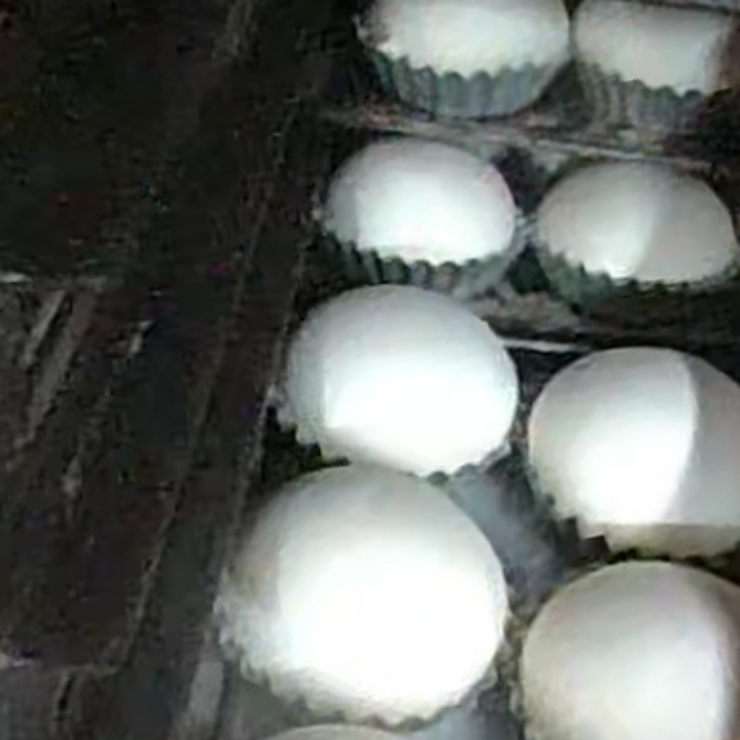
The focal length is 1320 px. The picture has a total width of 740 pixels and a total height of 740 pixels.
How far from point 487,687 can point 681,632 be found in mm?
65

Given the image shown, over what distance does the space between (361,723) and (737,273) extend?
0.952ft

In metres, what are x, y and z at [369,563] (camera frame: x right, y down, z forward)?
(0.000, 0.060, 0.423)

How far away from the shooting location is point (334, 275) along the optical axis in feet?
1.895

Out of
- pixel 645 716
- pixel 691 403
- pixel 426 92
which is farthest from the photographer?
pixel 426 92

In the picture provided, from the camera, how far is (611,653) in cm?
41.5

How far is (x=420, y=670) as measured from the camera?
42.1 centimetres

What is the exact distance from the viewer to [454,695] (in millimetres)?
424

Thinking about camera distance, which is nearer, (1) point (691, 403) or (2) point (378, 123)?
(1) point (691, 403)

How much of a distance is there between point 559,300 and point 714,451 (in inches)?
5.44

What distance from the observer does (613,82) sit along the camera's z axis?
1.893ft

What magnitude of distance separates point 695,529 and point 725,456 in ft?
0.109

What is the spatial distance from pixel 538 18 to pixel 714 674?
29.5 centimetres

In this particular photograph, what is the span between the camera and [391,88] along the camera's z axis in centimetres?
57.2

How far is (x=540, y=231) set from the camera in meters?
0.604

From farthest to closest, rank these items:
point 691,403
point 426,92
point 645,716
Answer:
point 426,92
point 691,403
point 645,716

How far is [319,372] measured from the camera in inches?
19.65

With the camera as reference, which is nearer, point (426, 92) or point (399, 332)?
point (399, 332)

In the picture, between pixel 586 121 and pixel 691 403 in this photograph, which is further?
pixel 586 121

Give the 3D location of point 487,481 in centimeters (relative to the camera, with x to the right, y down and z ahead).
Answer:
(4.5, 4.2, 50.9)

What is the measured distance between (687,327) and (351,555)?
0.221m

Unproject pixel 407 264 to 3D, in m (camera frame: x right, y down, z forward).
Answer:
(0.016, -0.047, 0.580)

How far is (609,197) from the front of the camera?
1.938 feet
